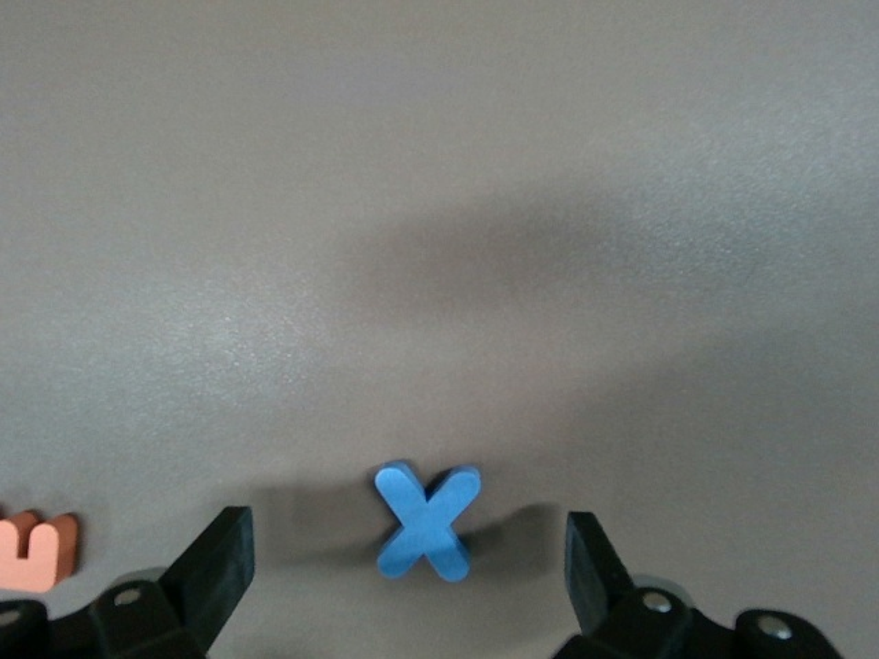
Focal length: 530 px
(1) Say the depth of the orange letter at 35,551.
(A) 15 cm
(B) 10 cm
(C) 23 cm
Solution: (A)
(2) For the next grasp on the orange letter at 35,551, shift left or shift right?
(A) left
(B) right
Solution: (A)
